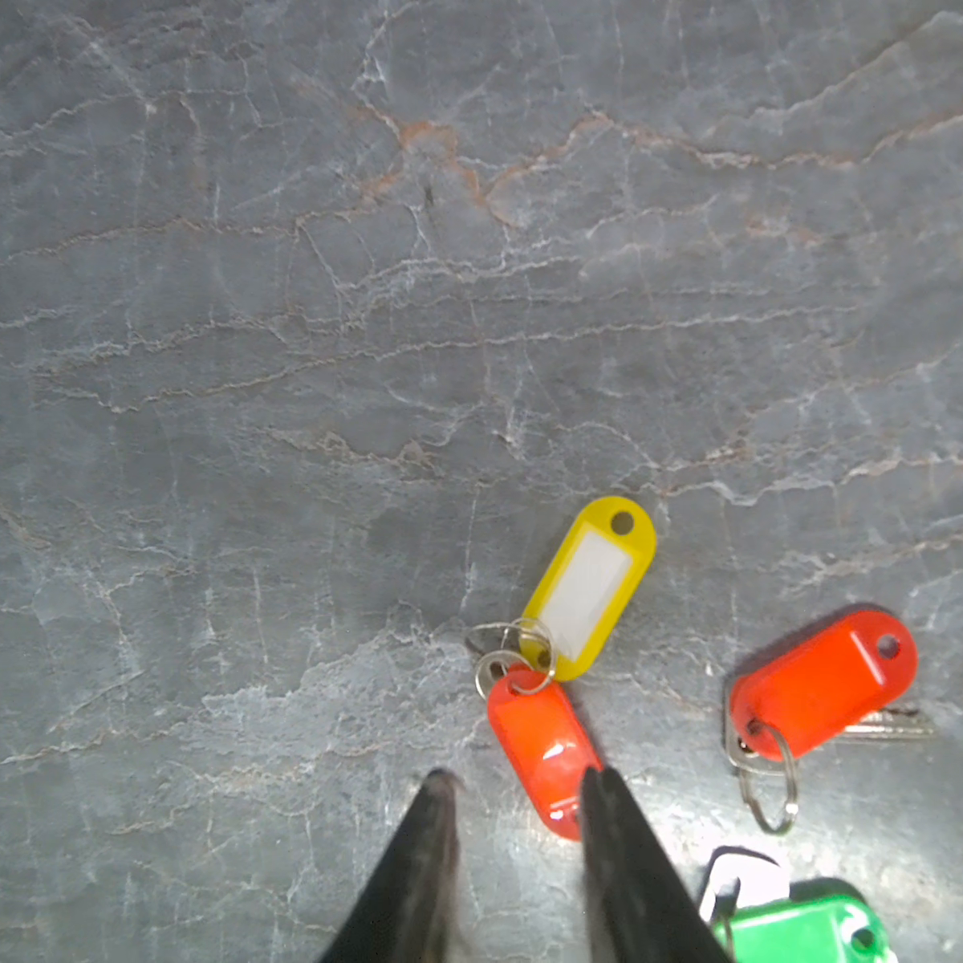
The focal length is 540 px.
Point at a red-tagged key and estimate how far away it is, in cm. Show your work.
Pixel: (847, 670)
Edge pixels: (740, 735), (909, 634)
Size in pixels = √((909 - 740)² + (735 - 634)²) = 197 px
Real size ≈ 4.9 cm
Distance from the camera = focal length × real size / size in pixels = 540 × 4.9 / 197 = 13.4 cm
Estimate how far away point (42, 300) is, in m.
0.162
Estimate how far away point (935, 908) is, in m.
0.139
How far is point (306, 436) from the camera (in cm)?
15.4
